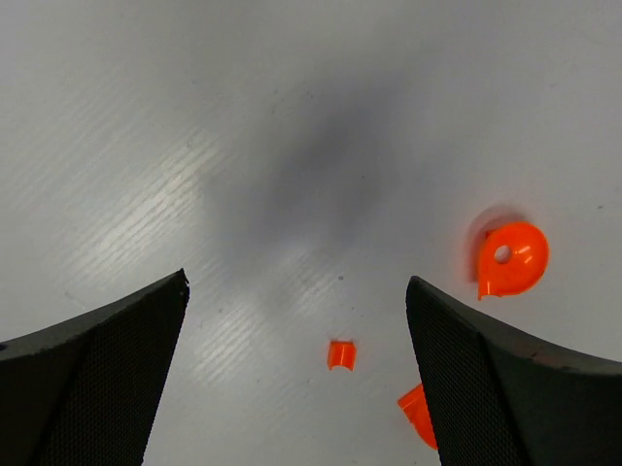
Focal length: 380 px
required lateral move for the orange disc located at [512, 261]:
right
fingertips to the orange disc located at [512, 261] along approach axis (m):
0.064
